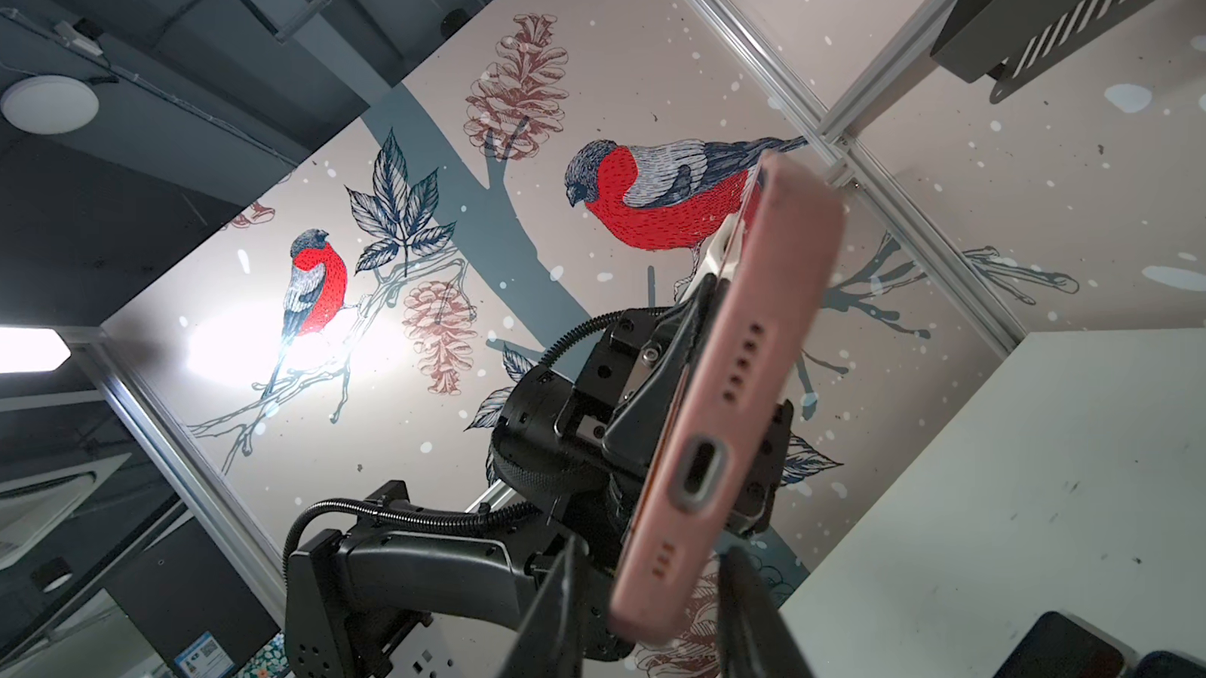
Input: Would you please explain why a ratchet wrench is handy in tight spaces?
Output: It can keep turning a fastener with short back-and-forth swings, without being lifted off and repositioned each time.
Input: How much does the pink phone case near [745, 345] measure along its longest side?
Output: I make the pink phone case near [745, 345] about 6.7 cm.
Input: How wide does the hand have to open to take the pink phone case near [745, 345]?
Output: 1.2 cm
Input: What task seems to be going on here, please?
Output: Robot arms handling a phone
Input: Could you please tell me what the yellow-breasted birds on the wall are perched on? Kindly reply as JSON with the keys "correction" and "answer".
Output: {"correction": "The birds on the wall have red breasts, not yellow ones.", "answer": "They are shown perched on branches."}
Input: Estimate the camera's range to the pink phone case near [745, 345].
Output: The pink phone case near [745, 345] sits about 6.5 cm away.
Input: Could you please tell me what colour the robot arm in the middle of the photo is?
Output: Black
